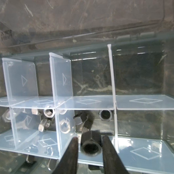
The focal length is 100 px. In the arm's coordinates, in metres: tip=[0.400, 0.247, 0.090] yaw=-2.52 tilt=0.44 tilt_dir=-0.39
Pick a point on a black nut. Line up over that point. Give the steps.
Black nut: at (90, 147)
Going straight down, the gripper lands at: (90, 142)
Offset right in the picture ≈ 0.000 m
Offset up in the picture ≈ -0.006 m
Picture right, in the arm's axes = (cos(yaw), sin(yaw)) = (cos(-2.52), sin(-2.52)) = (-0.813, -0.582)
Picture up, in the arm's axes = (-sin(yaw), cos(yaw)) = (0.582, -0.813)
Move = offset right × picture right + offset up × picture up = 0.000 × (-0.813, -0.582) + (-0.006) × (0.582, -0.813) = (-0.003, 0.005) m
New position = tip + move = (0.400, 0.247) + (-0.003, 0.005) = (0.397, 0.252) m
Distance to move = √((-0.003)² + 0.005²) = 0.006 m
Lined up before moving (within 0.02 m)? 0.006 < 0.02, so yes
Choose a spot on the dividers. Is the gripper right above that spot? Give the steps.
Dividers: at (113, 90)
Going straight down, the gripper lands at: (90, 142)
Offset right in the picture ≈ 0.020 m
Offset up in the picture ≈ 0.046 m
Picture right, in the arm's axes = (cos(yaw), sin(yaw)) = (cos(-2.52), sin(-2.52)) = (-0.813, -0.582)
Picture up, in the arm's axes = (-sin(yaw), cos(yaw)) = (0.582, -0.813)
Move = offset right × picture right + offset up × picture up = 0.020 × (-0.813, -0.582) + 0.046 × (0.582, -0.813) = (0.011, -0.049) m
New position = tip + move = (0.400, 0.247) + (0.011, -0.049) = (0.411, 0.198) m
Distance to move = √(0.011² + (-0.049)²) = 0.050 m
Lined up (within 0.02 m)? 0.050 ≥ 0.02, so no
